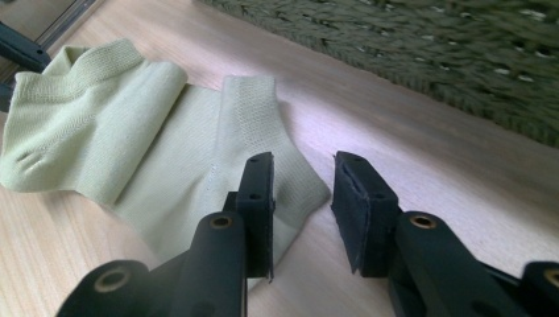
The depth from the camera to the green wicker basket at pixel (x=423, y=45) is 0.095 m.
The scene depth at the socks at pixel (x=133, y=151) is 0.144 m.
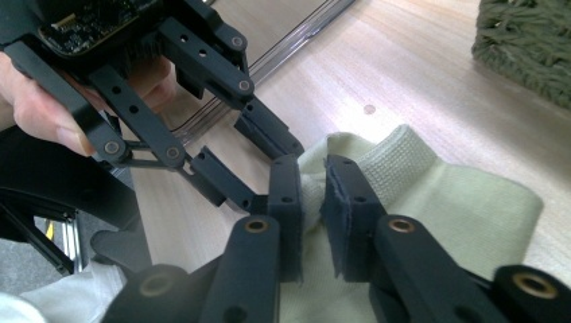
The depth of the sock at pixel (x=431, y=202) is 0.102 m.
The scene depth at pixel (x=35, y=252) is 1.223 m.
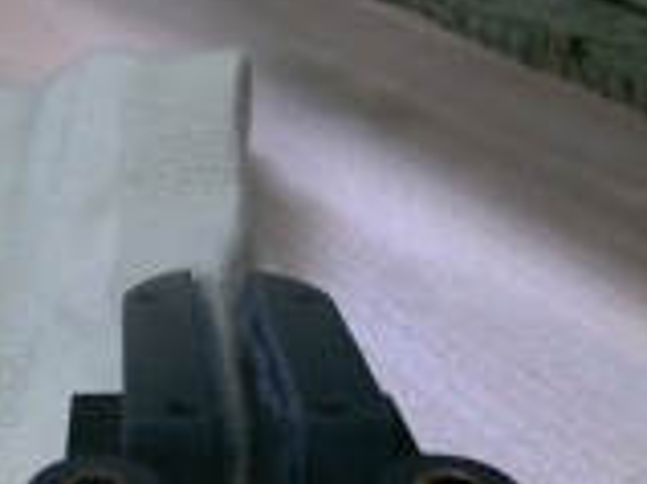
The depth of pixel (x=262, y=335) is 0.090 m.
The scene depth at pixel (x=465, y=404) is 0.123 m.
